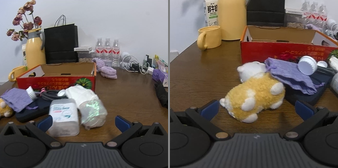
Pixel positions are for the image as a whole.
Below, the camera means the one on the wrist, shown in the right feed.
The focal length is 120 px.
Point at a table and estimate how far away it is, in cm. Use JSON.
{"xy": [191, 79], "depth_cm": 28.0}
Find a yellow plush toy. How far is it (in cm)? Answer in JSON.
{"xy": [256, 96], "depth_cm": 17.4}
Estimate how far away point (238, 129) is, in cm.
17.2
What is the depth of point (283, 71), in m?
0.192
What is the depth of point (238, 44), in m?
0.497
